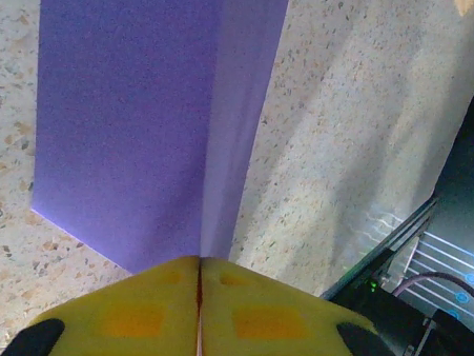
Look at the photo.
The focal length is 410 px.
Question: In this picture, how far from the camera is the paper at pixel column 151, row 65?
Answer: 0.090 m from the camera.

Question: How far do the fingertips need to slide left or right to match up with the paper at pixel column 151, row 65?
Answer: Close to 0.011 m left.

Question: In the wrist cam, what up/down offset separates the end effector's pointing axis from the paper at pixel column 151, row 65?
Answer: The paper at pixel column 151, row 65 is 0.044 m up.

